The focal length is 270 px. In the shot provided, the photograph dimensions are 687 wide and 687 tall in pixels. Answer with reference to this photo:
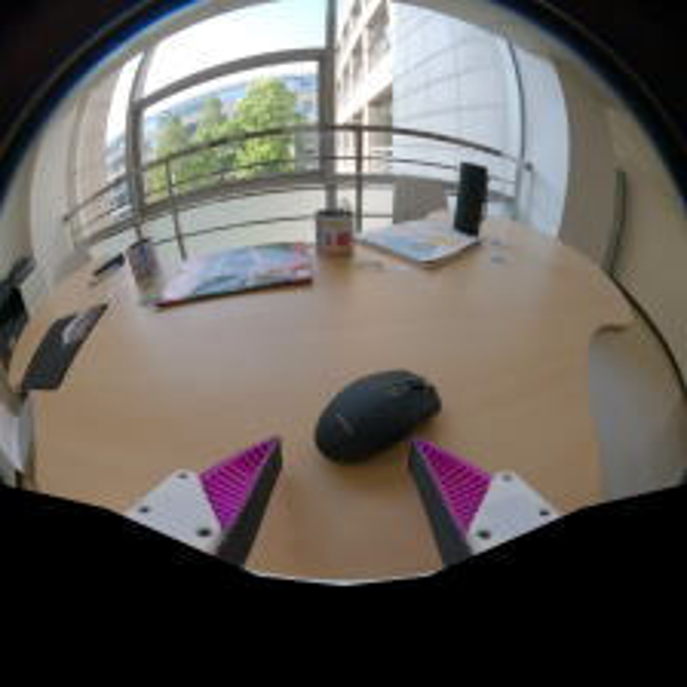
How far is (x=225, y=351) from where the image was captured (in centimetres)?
29.2

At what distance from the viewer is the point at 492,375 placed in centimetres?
26.1

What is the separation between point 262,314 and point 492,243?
61.3 centimetres

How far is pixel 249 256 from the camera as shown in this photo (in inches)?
19.51

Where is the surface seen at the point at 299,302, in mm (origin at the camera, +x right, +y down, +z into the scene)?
(-63, -57, 369)

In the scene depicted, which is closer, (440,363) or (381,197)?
(440,363)

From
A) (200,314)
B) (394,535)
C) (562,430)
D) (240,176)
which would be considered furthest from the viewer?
(240,176)

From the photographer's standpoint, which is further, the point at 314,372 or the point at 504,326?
the point at 504,326

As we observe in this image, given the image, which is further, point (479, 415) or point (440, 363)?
point (440, 363)

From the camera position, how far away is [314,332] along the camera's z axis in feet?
1.037

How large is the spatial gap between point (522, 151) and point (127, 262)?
2.563m

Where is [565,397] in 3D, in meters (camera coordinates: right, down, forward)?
(0.262, 0.064, 0.228)

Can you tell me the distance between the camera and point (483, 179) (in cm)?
54.6

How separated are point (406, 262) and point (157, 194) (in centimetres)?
201.5

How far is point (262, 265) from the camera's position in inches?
17.87

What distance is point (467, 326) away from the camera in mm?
327

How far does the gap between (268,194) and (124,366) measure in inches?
65.10

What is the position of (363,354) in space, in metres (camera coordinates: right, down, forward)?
(0.021, 0.012, 0.288)

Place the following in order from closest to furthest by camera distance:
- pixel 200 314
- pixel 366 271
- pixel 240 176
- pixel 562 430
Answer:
1. pixel 562 430
2. pixel 200 314
3. pixel 366 271
4. pixel 240 176

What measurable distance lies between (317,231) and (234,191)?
59.39 inches

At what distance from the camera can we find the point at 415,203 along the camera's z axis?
1.260 m

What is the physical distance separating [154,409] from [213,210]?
70.52 inches

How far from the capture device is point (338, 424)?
0.610 feet
